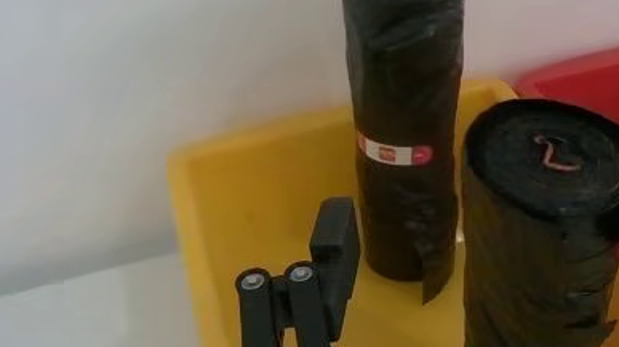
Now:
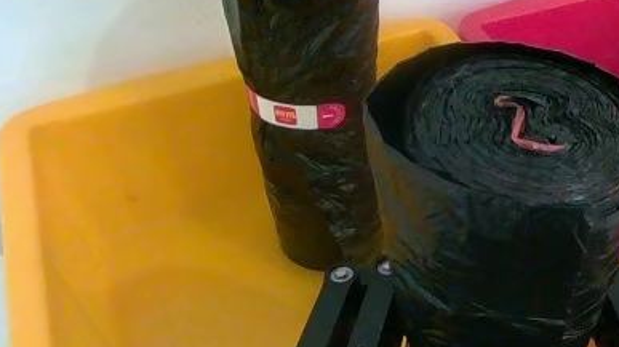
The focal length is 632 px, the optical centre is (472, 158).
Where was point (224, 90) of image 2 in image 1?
[332, 132]
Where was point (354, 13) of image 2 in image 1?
[445, 81]
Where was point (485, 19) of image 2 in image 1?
[538, 79]
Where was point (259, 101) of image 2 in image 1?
[368, 143]
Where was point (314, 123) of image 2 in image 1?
[408, 161]
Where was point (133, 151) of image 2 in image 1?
[259, 179]
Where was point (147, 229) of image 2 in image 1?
[262, 243]
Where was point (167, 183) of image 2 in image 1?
[280, 206]
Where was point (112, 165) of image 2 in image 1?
[242, 190]
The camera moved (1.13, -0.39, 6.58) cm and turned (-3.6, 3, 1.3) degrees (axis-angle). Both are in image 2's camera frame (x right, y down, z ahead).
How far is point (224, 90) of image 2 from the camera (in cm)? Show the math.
Same point in image 1: (332, 132)
Lens distortion: small
Corrected for the turn = (332, 132) rotated by (3.6, -3, -1.3) degrees = (295, 95)
Parallax in x = 295 - 224 = 71 px
Pixels from centre = 295 - 472 = -177 px
Depth = (focal length · move right - pixels from centre · move ahead) / parallax = (632 · 1.13 - (-177) · 6.58) / 71 = (714.16 - (-1164.66)) / 71 = 1878.82 / 71 = 26.5 cm
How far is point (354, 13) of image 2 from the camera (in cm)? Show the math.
Same point in image 1: (445, 81)
Lens distortion: small
Corrected for the turn = (445, 81) rotated by (3.6, -3, -1.3) degrees = (409, 41)
Parallax in x = 409 - 354 = 55 px
Pixels from centre = 409 - 472 = -63 px
Depth = (focal length · move right - pixels from centre · move ahead) / parallax = (632 · 1.13 - (-63) · 6.58) / 55 = (714.16 - (-414.54)) / 55 = 1128.7 / 55 = 20.5 cm
